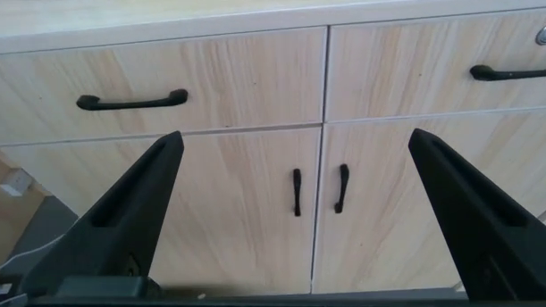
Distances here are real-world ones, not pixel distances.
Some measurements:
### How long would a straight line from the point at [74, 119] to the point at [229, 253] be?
~46.6 centimeters.

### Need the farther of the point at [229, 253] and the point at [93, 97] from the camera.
The point at [229, 253].

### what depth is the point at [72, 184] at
~42.7 centimeters.

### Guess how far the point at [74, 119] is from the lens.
~31.9 centimeters.

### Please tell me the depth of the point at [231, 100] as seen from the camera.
~30.6 centimeters.

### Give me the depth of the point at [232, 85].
~29.0 centimeters.

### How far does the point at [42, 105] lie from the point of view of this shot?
~30.1 centimeters.

